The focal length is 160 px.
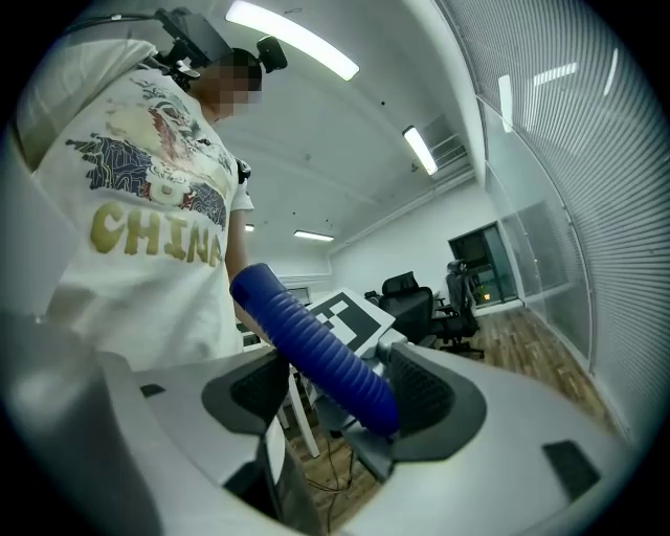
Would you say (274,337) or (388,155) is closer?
(274,337)

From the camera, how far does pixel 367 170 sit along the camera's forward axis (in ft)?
10.584

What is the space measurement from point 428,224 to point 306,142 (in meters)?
3.405

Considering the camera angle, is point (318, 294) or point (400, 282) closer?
point (400, 282)

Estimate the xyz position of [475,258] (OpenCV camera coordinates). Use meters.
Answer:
(3.380, -0.262, 3.153)

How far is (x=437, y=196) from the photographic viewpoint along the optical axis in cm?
347.2

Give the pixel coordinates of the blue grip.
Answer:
(326, 351)

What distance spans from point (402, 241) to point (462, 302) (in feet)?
9.681

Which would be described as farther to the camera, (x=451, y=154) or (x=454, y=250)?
(x=454, y=250)

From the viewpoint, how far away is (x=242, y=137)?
74.35 inches

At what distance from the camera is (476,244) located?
3.100 m

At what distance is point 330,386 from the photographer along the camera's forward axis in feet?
0.232

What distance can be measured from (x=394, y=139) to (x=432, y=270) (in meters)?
3.158

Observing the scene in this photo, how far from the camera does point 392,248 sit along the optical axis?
4451mm

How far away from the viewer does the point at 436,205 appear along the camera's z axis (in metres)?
3.526

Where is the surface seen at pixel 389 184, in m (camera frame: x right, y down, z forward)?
(1.363, -2.203, 3.752)

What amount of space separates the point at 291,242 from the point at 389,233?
3.231 meters

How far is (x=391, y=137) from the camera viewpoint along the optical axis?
248.5 centimetres
